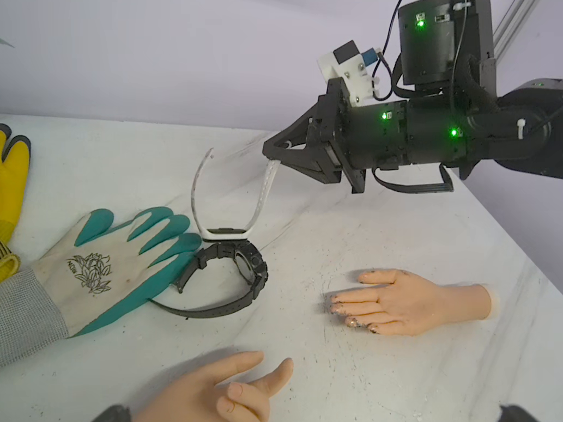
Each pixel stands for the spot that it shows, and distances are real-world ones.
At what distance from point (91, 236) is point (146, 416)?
7.79 inches

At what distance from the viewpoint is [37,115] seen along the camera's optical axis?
0.569 meters

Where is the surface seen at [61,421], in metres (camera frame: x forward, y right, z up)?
(0.304, -0.171, -0.155)

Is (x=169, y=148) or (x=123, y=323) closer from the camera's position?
(x=123, y=323)

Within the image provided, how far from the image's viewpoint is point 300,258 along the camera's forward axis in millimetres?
495

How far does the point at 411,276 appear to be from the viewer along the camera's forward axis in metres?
0.459

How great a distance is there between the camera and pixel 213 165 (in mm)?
576

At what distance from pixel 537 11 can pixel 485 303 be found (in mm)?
590

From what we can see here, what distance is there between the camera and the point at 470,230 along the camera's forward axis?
66.8 cm

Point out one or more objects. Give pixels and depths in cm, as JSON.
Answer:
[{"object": "teal glove", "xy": [98, 276], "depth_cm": 38.2}, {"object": "black watch", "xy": [255, 267], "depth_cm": 40.5}]

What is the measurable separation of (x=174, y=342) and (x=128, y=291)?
66 millimetres

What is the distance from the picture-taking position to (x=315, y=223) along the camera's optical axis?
55.1 cm

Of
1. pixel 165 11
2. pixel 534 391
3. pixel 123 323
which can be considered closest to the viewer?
pixel 123 323

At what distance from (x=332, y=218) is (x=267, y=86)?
0.258 m

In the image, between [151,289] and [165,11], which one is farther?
[165,11]

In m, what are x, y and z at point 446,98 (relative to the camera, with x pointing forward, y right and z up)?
(0.297, 0.139, 0.088)

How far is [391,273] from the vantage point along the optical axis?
18.09 inches

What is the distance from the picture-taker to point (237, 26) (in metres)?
0.578
